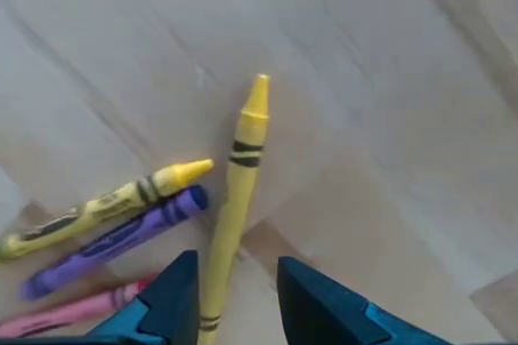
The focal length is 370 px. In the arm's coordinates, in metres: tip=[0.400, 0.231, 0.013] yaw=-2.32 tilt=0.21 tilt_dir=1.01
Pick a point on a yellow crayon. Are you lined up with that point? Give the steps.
Yellow crayon: at (252, 126)
Where the gripper would land: (251, 247)
Offset right in the image: about -0.001 m
Offset up in the image: about 0.040 m
Image right, in the arm's axes = (cos(yaw), sin(yaw)) = (cos(-2.32), sin(-2.32)) = (-0.681, -0.732)
Image up, in the arm's axes = (-sin(yaw), cos(yaw)) = (0.732, -0.681)
Move = offset right * image right + offset up * image up = -0.001 * (-0.681, -0.732) + 0.040 * (0.732, -0.681) = (0.030, -0.027) m
New position = tip + move = (0.400, 0.231) + (0.030, -0.027) = (0.430, 0.204) m
Distance to move = sqrt(0.030^2 + (-0.027)^2) = 0.040 m
Lined up (within 0.02 m)? 0.040 >= 0.02, so no
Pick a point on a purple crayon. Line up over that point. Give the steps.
Purple crayon: at (186, 203)
Where the gripper would land: (251, 247)
Offset right in the image: about -0.020 m
Offset up in the image: about 0.017 m
Image right, in the arm's axes = (cos(yaw), sin(yaw)) = (cos(-2.32), sin(-2.32)) = (-0.681, -0.732)
Image up, in the arm's axes = (-sin(yaw), cos(yaw)) = (0.732, -0.681)
Move = offset right * image right + offset up * image up = -0.020 * (-0.681, -0.732) + 0.017 * (0.732, -0.681) = (0.026, 0.003) m
New position = tip + move = (0.400, 0.231) + (0.026, 0.003) = (0.426, 0.234) m
Distance to move = sqrt(0.026^2 + 0.003^2) = 0.026 m
Lined up already (within 0.02 m)? 0.026 >= 0.02, so no
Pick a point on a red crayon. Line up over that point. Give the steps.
Red crayon: at (95, 306)
Where the gripper would land: (251, 247)
Offset right in the image: about -0.055 m
Offset up in the image: about -0.026 m
Image right, in the arm's axes = (cos(yaw), sin(yaw)) = (cos(-2.32), sin(-2.32)) = (-0.681, -0.732)
Image up, in the arm's axes = (-sin(yaw), cos(yaw)) = (0.732, -0.681)
Move = offset right * image right + offset up * image up = -0.055 * (-0.681, -0.732) + (-0.026) * (0.732, -0.681) = (0.018, 0.058) m
New position = tip + move = (0.400, 0.231) + (0.018, 0.058) = (0.418, 0.289) m
Distance to move = sqrt(0.018^2 + 0.058^2) = 0.061 m
Lined up already (within 0.02 m)? 0.061 >= 0.02, so no
